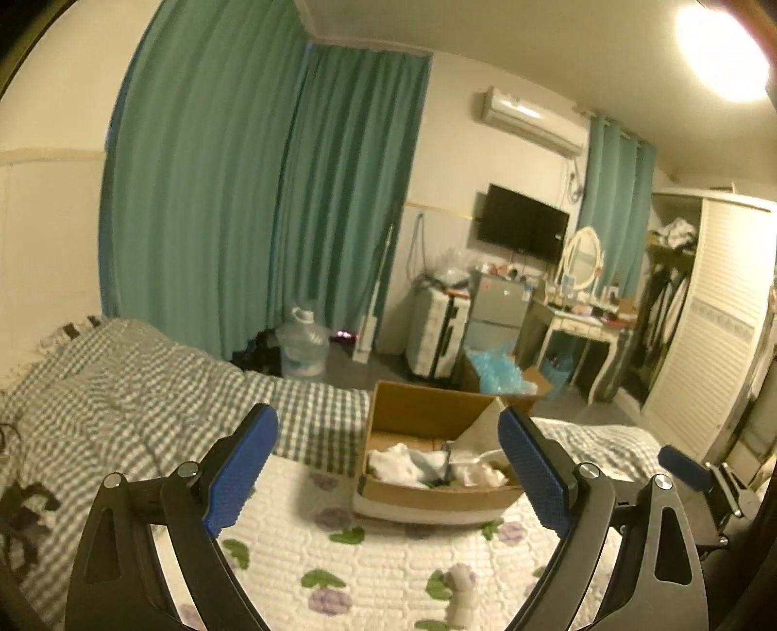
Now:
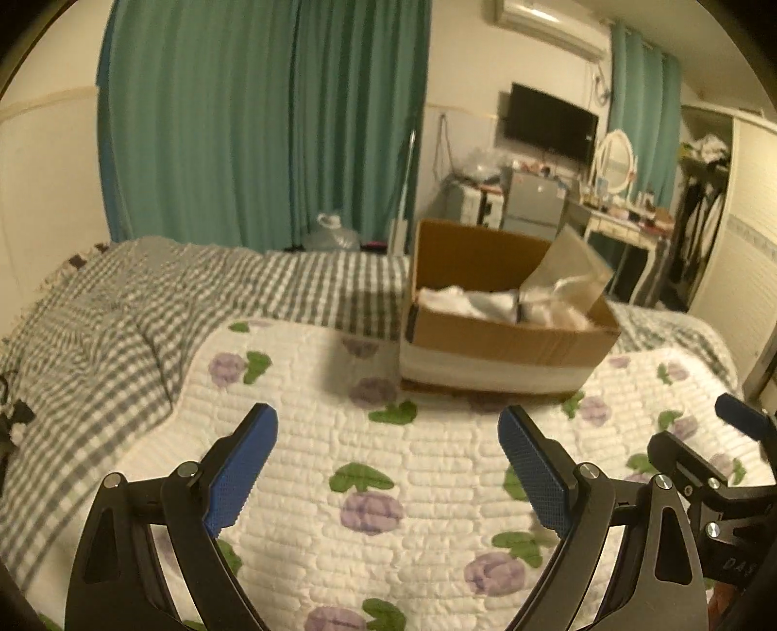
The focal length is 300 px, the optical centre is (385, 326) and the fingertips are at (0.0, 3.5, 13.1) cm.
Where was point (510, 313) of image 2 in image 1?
[440, 470]
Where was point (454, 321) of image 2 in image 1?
[393, 488]
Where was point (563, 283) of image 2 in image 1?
[482, 456]
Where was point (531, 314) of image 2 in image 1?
[456, 473]
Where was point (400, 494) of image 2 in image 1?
[350, 591]
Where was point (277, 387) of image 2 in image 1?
[260, 511]
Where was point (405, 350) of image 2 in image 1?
[357, 497]
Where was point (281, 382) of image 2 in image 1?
[263, 507]
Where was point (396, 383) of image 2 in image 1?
[350, 512]
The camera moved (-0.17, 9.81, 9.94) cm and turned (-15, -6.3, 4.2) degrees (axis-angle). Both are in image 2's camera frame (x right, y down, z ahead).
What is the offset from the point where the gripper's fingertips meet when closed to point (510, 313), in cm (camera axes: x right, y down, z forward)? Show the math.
In image 1: (440, 470)
Lens distortion: too large to triangulate
Depth by eye: about 28.4 cm
Right of the camera: about 12.6 cm
Down from the camera: about -1.3 cm
Offset = (right, down, depth) - fingertips = (12.6, -1.3, 28.4) - (0.0, 3.5, 13.1) = (12.6, -4.8, 15.3) cm
Would the fingertips close on that exact spot? no
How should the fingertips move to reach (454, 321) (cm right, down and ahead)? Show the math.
In image 1: (393, 488)
Lens distortion: too large to triangulate
Depth by eye: about 23.1 cm
Right of the camera: about 5.5 cm
Down from the camera: about -0.4 cm
Offset = (right, down, depth) - fingertips = (5.5, -0.4, 23.1) - (0.0, 3.5, 13.1) = (5.5, -3.9, 10.0) cm
Would the fingertips close on that exact spot? no
